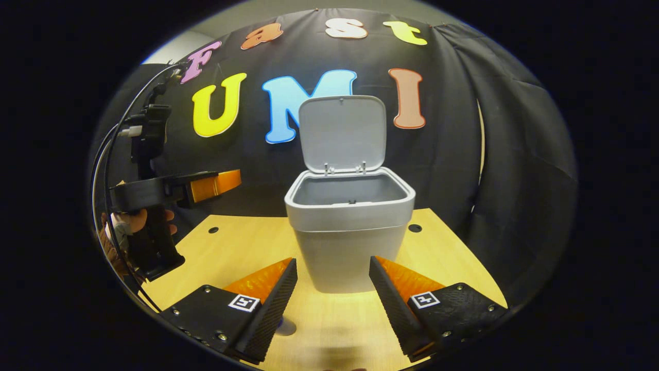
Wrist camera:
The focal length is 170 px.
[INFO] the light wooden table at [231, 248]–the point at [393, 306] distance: 59 cm.
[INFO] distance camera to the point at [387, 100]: 48 cm.
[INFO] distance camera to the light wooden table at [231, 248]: 48 cm.
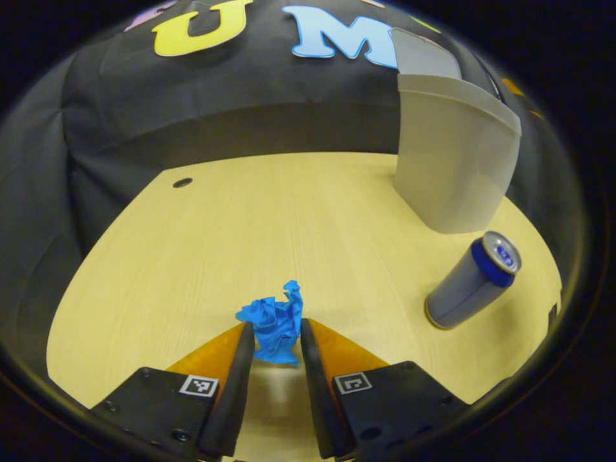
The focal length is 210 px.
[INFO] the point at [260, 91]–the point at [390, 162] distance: 43 cm.
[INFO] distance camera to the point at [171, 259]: 24 cm.
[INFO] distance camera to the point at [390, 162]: 56 cm.
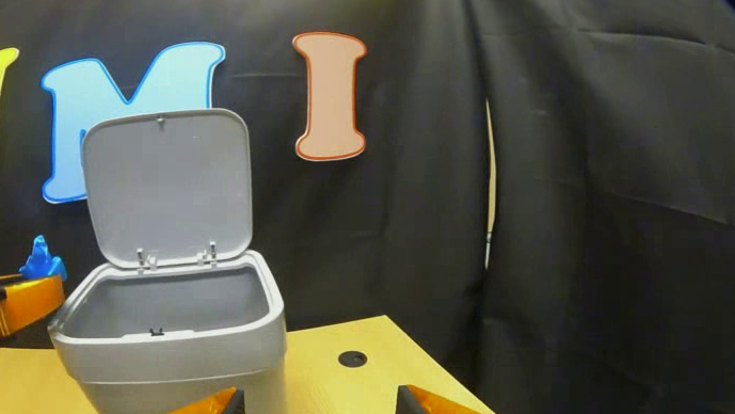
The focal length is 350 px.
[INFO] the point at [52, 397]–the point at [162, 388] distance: 43 cm.
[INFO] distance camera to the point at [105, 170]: 29 cm.
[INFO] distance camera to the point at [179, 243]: 35 cm.
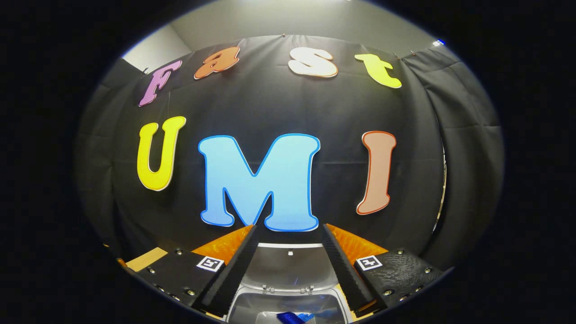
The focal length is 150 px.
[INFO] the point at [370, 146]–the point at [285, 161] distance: 25 cm.
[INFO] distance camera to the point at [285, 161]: 35 cm.
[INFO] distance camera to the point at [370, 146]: 37 cm.
